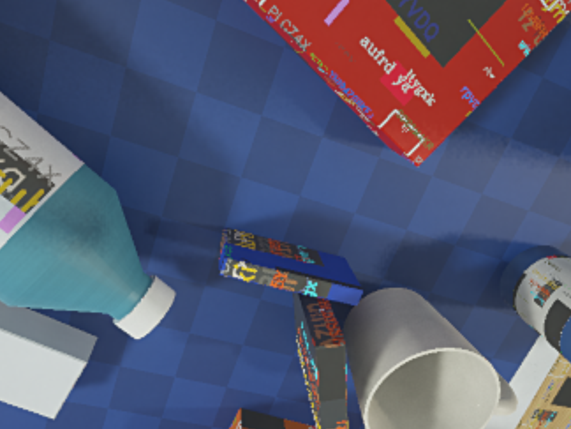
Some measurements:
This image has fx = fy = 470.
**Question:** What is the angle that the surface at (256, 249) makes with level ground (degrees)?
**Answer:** 90°

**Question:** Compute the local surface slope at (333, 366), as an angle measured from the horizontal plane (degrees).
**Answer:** 0°

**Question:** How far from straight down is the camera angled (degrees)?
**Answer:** 21°

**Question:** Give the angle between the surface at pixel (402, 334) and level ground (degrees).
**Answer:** 85°

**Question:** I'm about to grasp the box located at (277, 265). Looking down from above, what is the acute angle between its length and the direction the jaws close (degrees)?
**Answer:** 18°

